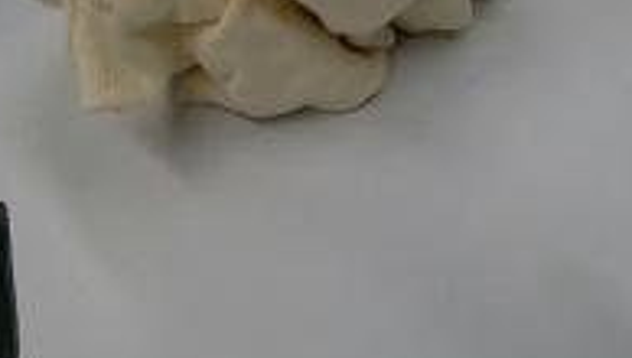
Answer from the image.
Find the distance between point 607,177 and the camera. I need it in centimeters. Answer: Depth: 19.5cm.
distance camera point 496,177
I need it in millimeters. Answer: Maybe 202mm.
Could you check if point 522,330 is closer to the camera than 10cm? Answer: No
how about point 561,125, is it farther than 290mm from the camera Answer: No
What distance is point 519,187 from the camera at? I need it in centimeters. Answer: It's about 19.8cm away.
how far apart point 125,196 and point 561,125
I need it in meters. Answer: I'd say 0.134m.
